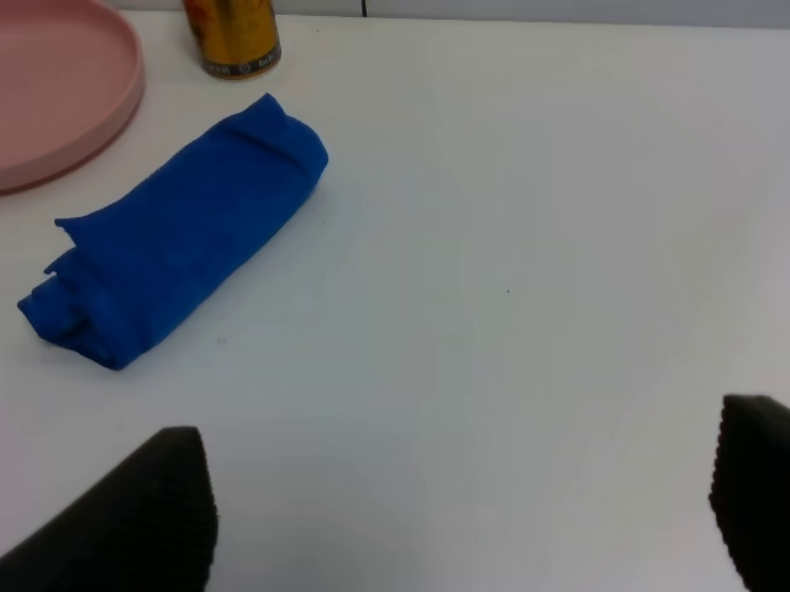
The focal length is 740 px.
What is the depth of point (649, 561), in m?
0.350
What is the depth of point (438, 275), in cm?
46.2
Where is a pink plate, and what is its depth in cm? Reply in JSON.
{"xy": [49, 104], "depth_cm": 57.4}
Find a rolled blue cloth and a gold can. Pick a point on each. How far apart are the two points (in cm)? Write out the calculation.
Rolled blue cloth: pixel (174, 264), depth ≈ 42.7 cm
Gold can: pixel (236, 35), depth ≈ 56.0 cm
Offset across the image ≈ 17.8 cm
Depth offset = 56.0 − 42.7 = 13.3 cm
Distance = √(offset across the image² + depth offset²) = √(17.8² + 13.3²) = 22.2 cm
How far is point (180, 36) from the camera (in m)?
0.632
